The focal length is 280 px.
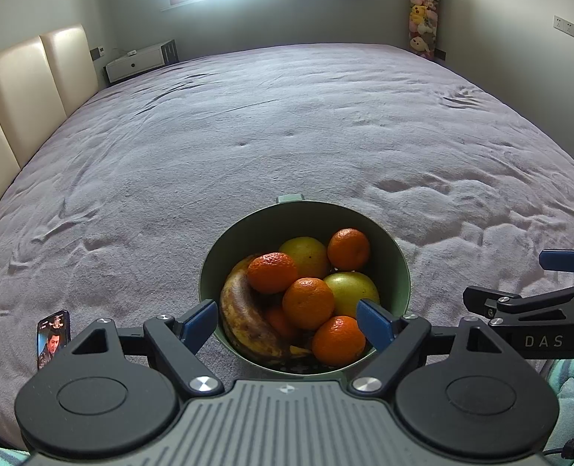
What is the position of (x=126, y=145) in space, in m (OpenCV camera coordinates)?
(-0.430, -0.237, 0.633)

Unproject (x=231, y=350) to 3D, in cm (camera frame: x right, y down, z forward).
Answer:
(-4.4, 9.3, 20.3)

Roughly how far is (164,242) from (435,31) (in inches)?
106.77

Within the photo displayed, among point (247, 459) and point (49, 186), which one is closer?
point (247, 459)

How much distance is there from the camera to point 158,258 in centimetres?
36.3

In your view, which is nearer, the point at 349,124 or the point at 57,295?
the point at 57,295

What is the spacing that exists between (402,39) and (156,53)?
2.108 m

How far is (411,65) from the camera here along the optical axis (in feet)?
3.306

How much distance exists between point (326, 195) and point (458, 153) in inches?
12.92

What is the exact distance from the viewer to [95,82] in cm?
124.3

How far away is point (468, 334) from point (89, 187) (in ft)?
2.280

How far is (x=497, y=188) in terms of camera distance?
417mm

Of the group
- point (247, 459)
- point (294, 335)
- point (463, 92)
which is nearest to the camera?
point (247, 459)

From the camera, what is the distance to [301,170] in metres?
0.475

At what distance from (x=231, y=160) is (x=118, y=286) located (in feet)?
1.019

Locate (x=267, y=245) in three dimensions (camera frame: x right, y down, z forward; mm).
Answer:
(-22, 14, 321)

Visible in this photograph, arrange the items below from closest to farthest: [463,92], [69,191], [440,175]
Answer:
1. [440,175]
2. [69,191]
3. [463,92]

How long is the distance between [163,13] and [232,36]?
2.067 feet

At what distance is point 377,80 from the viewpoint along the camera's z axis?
0.823m

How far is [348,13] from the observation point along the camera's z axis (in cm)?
175.7

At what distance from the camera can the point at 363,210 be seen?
39.9 cm

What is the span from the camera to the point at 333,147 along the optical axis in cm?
51.9

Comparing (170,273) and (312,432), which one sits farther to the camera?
(170,273)
